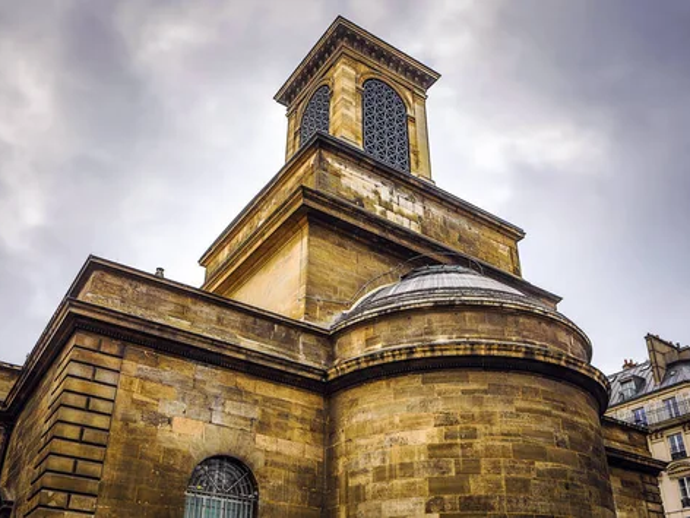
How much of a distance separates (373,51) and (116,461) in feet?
59.4

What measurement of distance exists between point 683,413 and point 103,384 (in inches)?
1225

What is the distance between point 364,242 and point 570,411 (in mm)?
7283

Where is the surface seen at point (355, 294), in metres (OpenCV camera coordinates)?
(0.28, 0.90, 17.19)

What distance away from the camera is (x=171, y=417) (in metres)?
11.9

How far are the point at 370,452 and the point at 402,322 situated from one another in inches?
104

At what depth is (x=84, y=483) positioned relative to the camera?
34.7 ft

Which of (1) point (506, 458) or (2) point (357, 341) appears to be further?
(2) point (357, 341)

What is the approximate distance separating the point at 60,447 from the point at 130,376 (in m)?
1.64

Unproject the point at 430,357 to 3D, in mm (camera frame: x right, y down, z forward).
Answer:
(1603, 1849, 12815)

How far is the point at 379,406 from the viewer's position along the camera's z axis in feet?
42.7

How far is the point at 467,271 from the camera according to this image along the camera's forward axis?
16736 millimetres

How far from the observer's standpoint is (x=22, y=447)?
44.5 feet

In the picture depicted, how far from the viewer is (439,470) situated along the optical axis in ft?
39.0

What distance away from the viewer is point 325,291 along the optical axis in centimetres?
1664

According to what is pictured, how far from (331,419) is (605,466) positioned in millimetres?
5477

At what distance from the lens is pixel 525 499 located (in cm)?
1154

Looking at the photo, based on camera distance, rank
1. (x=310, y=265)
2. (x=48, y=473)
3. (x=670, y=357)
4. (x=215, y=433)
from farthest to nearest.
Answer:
(x=670, y=357) > (x=310, y=265) > (x=215, y=433) > (x=48, y=473)

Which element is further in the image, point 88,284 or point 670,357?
point 670,357

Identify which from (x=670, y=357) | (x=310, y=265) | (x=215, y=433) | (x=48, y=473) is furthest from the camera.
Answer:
(x=670, y=357)

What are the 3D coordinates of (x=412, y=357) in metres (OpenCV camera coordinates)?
(1.28, 1.86, 12.87)

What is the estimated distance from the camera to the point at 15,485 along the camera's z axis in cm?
1300

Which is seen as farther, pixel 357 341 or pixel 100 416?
pixel 357 341
